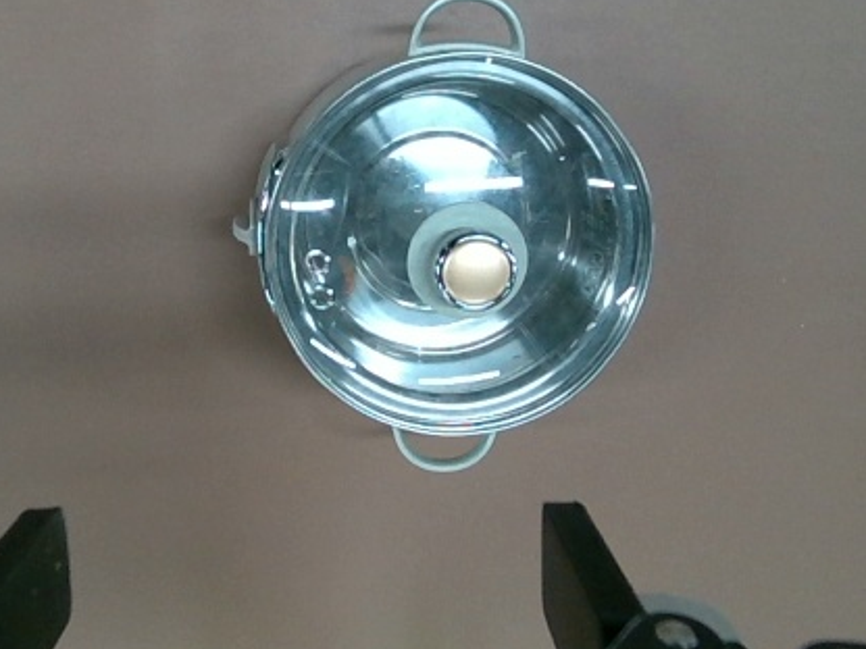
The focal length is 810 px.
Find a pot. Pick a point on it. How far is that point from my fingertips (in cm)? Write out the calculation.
Where the fingertips would meet: at (306, 518), depth ≈ 16.4 cm
Pot: at (448, 227), depth ≈ 46.0 cm
Ahead = object depth - fingertip depth = 46.0 - 16.4 = 29.6 cm
Right of the fingertips ≈ 6.2 cm
Down from the fingertips ≈ -5.9 cm
Total distance = √(ahead² + right² + down²) = √(29.6² + 6.2² + (-5.9)²) = 30.8 cm
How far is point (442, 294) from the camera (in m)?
0.456
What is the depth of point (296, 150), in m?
0.505
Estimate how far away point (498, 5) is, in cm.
57.5
